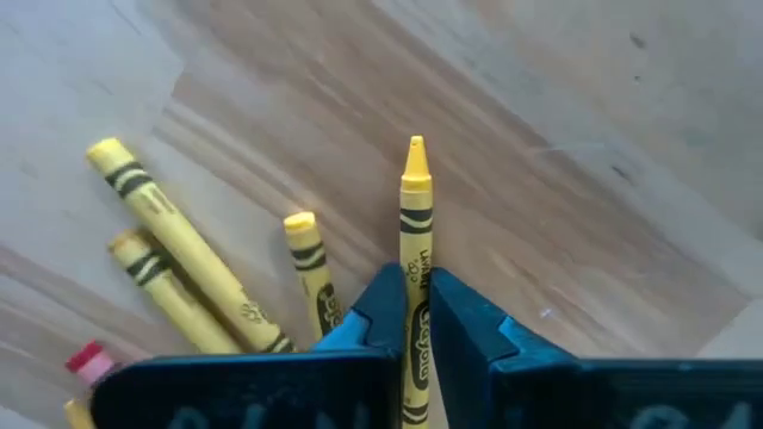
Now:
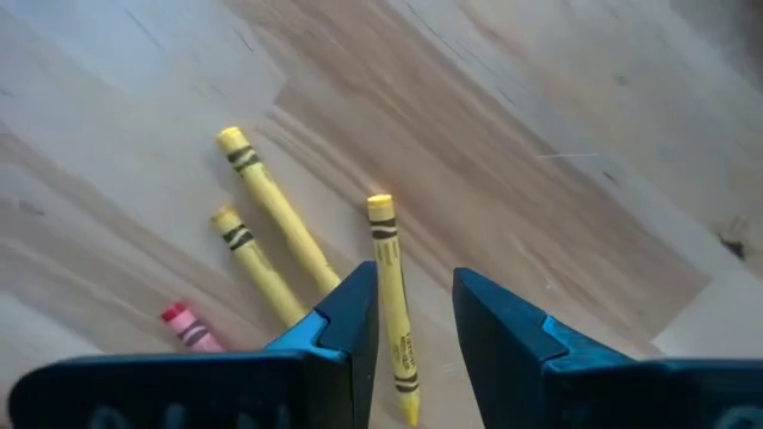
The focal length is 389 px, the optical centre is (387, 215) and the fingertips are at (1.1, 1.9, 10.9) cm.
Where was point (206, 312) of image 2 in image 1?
[123, 357]
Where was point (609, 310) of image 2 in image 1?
[620, 338]
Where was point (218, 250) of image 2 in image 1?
[126, 285]
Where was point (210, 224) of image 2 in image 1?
[109, 256]
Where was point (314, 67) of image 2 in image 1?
[216, 49]
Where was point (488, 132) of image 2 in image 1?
[453, 123]
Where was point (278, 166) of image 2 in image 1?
[179, 180]
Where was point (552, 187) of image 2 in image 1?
[543, 189]
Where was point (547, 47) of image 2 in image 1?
[538, 5]
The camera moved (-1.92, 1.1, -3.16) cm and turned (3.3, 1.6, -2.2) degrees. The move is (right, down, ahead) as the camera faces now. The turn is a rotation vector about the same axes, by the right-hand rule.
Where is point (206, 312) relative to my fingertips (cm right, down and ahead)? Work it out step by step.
Match in image 1: (123, 357)
Lens distortion: small
Without the rotation = (123, 357) rotated by (-3.3, -1.6, 2.2) degrees = (95, 375)
Disparity in x = 95 - 206 = -111 px
Pixels from centre = 95 - 387 = -292 px
Depth = (focal length * move right - pixels from centre * move ahead) / disparity = (389 * (-1.92) - (-292) * (-3.16)) / (-111) = (-746.88 - 922.72) / (-111) = -1669.6 / (-111) = 15.0 cm
Right of the camera = (x - centre x) * depth / focal length = (206 - 387) * 15.0 / 389 = -7.0 cm
Down from the camera = (y - centre y) * depth / focal length = (312 - 215) * 15.0 / 389 = 3.7 cm
Offset = (right, down, depth) - fingertips = (-7.0, 3.7, 15.0) - (1.1, 1.9, 10.9) = (-8.1, 1.8, 4.1) cm
Would the fingertips close on that exact spot? no
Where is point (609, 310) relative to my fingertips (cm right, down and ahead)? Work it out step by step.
Match in image 1: (620, 338)
Lens distortion: small
Without the rotation = (620, 338) rotated by (-3.3, -1.6, 2.2) degrees = (605, 370)
Disparity in y = 370 - 310 = 60 px
Pixels from centre = 370 - 215 = 155 px
Depth = (focal length * move down - pixels from centre * move ahead) / disparity = (389 * 1.1 - 155 * (-3.16)) / 60 = (427.9 - (-489.8)) / 60 = 917.7 / 60 = 15.3 cm
Right of the camera = (x - centre x) * depth / focal length = (609 - 387) * 15.3 / 389 = 8.7 cm
Down from the camera = (y - centre y) * depth / focal length = (310 - 215) * 15.3 / 389 = 3.7 cm
Offset = (right, down, depth) - fingertips = (8.7, 3.7, 15.3) - (1.1, 1.9, 10.9) = (7.6, 1.8, 4.4) cm
Would the fingertips close on that exact spot? no
